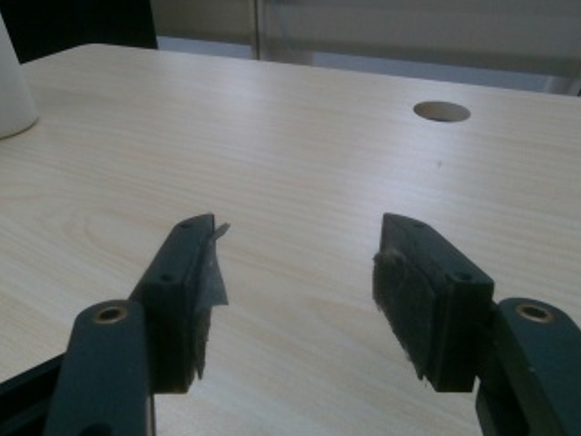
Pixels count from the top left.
I'd like the distance from the camera to the bench seen at 287,144. Give it in centimeters. Just the number.
Answer:
32.3
How far does the spot at pixel 340,286 lie from the point of view of this shot in centimeters? Just the number.
Answer:
20.2
What's the z-distance of the spot at pixel 502,79 from the camera in centimeters? Just the number.
Answer:
141.9
From this vantage point, how far off is the spot at pixel 9,300 in centimeters? Just the number.
Answer:
19.2
